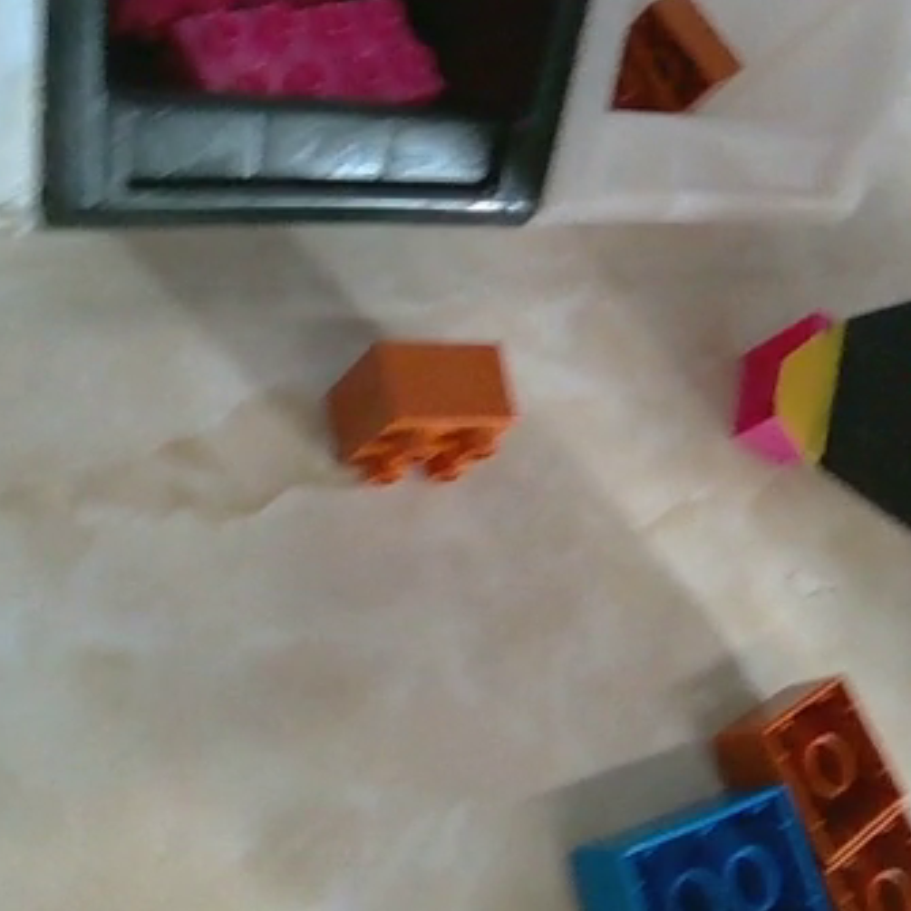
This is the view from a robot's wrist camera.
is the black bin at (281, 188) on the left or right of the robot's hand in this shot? left
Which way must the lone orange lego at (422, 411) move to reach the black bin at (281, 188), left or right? left
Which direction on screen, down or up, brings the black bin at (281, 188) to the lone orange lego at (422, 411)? down
